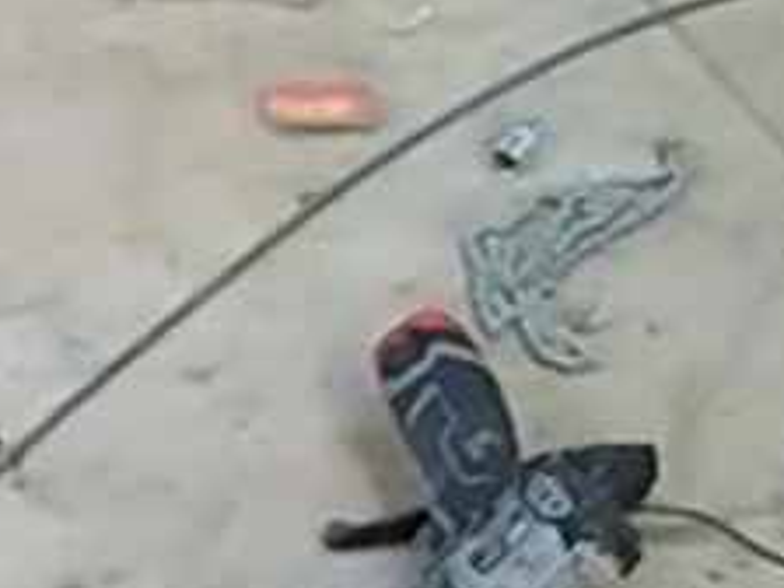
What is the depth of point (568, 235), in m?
1.158
